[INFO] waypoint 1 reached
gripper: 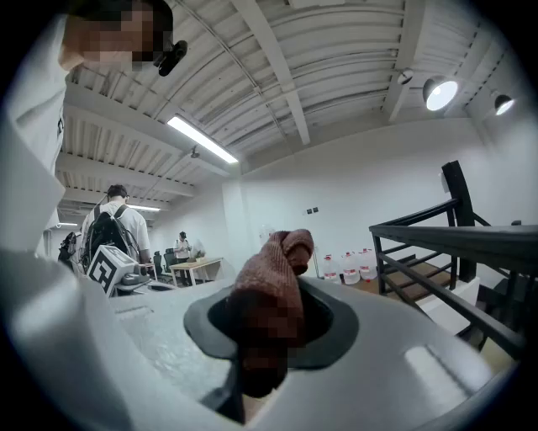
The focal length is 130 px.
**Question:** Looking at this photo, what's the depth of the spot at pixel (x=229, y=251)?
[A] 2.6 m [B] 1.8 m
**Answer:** A

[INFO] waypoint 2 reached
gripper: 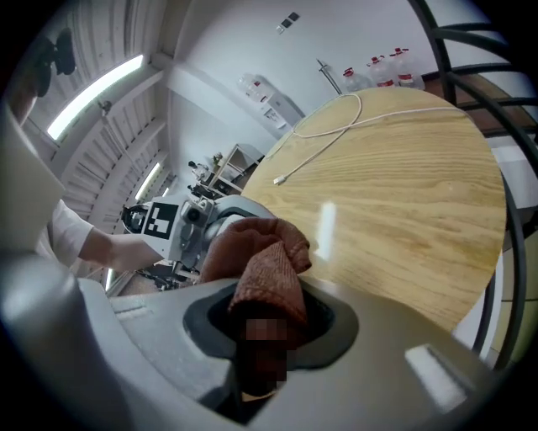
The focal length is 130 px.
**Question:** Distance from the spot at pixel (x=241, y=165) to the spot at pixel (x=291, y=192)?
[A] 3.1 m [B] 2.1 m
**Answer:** A

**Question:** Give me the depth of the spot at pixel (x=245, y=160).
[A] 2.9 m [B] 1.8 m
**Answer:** A

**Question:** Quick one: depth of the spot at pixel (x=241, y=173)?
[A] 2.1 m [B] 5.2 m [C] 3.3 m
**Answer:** C

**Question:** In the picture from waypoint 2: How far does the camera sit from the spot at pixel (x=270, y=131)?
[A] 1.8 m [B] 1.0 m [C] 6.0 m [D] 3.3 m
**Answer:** A

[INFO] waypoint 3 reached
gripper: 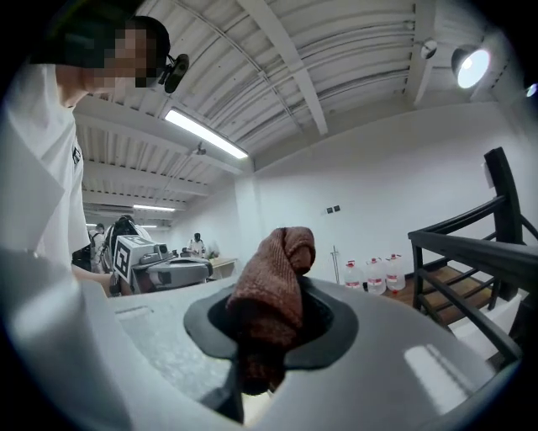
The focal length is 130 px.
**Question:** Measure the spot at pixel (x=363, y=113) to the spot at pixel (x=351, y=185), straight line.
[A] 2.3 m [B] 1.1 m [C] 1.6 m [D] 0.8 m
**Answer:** B

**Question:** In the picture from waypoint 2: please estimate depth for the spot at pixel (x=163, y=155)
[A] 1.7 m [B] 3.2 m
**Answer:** B

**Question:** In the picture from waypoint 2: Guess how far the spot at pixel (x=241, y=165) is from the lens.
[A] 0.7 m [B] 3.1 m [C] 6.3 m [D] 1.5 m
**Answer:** B

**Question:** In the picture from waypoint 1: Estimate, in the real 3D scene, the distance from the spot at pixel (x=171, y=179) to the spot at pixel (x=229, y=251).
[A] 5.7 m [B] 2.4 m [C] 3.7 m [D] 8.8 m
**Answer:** B

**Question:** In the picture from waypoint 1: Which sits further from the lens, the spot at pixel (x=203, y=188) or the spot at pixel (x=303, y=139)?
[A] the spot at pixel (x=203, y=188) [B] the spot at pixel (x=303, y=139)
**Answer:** A

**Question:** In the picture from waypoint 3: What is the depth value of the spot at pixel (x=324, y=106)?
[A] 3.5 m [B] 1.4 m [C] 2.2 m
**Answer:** B

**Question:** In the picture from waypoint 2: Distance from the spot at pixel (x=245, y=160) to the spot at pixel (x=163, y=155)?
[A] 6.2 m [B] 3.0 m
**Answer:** B

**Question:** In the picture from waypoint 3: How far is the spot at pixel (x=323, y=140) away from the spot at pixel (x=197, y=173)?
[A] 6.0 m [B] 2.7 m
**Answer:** B

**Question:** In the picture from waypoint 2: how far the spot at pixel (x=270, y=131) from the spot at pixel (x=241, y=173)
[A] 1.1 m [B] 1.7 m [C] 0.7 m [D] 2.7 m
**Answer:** B

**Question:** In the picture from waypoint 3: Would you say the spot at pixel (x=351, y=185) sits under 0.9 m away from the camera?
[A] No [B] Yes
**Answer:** A

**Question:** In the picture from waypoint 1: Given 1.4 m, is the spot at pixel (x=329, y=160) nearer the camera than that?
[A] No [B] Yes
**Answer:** A

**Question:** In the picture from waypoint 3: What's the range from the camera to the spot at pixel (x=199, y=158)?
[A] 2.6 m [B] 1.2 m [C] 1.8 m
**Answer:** C

